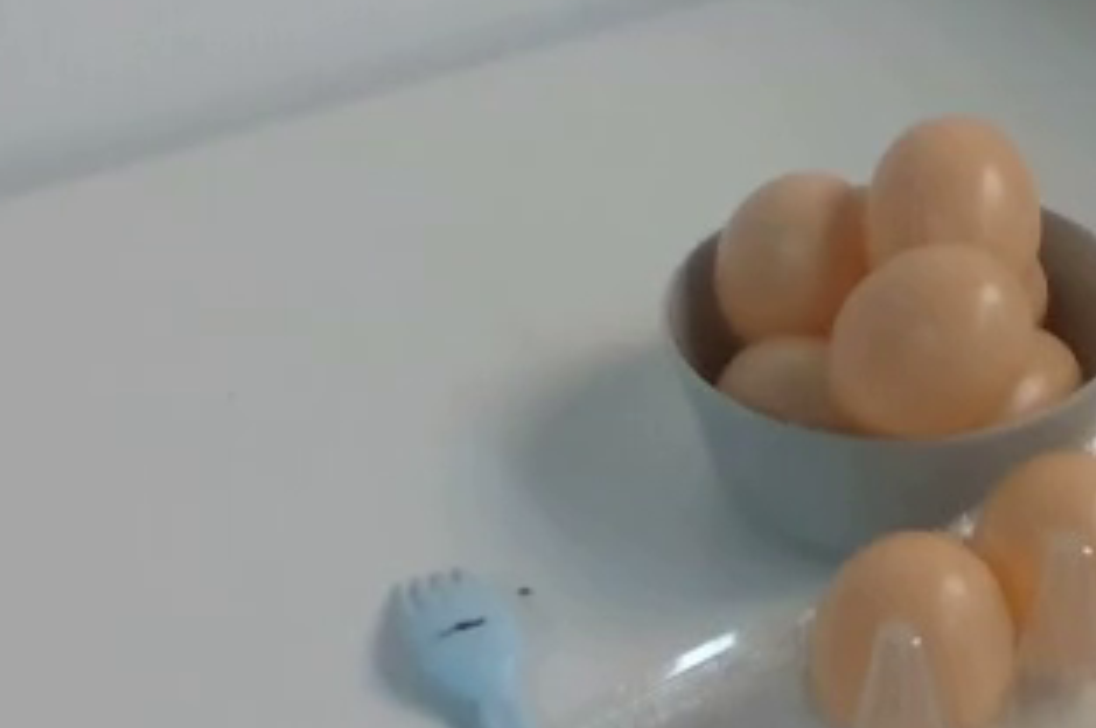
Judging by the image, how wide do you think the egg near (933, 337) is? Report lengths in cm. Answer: 4.7 centimeters
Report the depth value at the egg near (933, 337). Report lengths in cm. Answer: 49.4 centimeters
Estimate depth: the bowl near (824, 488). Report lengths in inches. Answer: 20.3 inches
